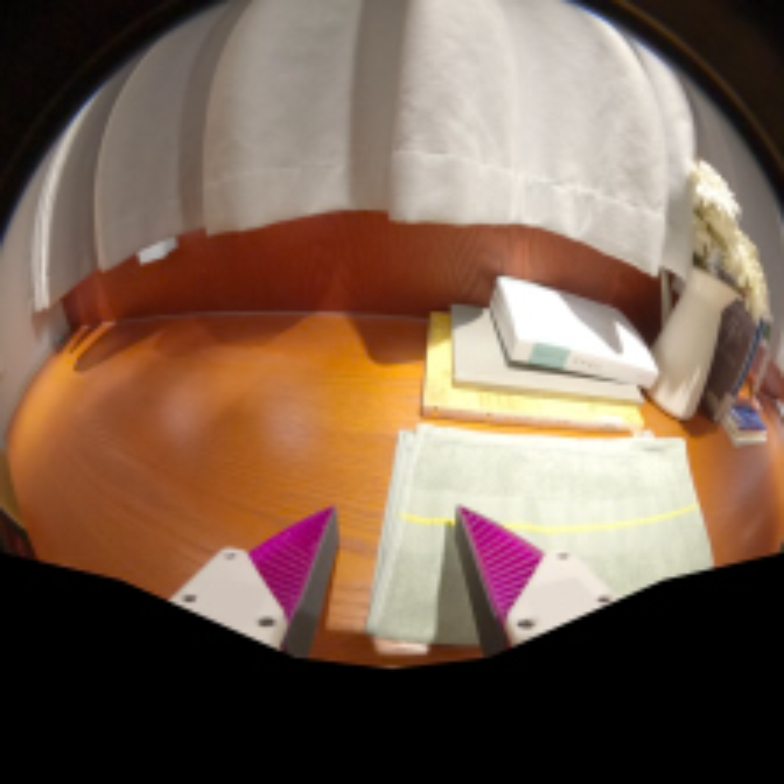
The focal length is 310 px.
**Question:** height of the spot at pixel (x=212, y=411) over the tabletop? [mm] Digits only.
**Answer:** 0

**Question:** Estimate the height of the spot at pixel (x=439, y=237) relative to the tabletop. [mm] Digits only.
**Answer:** 132

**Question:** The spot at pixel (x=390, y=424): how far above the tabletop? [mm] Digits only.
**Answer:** 0

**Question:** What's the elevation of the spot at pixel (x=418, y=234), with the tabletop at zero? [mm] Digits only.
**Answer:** 134

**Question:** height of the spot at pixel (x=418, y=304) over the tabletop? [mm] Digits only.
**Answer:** 25

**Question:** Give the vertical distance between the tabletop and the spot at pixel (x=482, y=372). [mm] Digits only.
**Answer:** 29

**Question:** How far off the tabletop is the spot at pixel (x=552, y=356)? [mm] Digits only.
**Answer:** 54

